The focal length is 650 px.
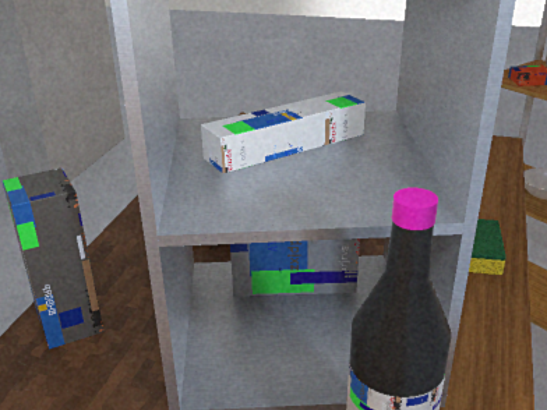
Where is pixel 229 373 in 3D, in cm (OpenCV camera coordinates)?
(-4.9, 18.6, 70.4)

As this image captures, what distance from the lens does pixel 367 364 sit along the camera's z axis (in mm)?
484

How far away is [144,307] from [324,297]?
0.233 meters

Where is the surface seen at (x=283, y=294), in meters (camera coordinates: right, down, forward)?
(0.014, 0.116, 0.828)

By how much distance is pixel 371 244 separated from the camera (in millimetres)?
954

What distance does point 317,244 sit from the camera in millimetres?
793

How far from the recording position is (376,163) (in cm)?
67.3

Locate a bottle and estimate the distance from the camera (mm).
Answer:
(396, 370), 472 mm

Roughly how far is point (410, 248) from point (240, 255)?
0.377 meters

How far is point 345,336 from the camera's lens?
755 mm

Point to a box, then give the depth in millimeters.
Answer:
(282, 131), 676 millimeters

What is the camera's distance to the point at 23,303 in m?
1.934

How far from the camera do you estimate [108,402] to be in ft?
2.240

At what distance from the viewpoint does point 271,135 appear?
671 millimetres
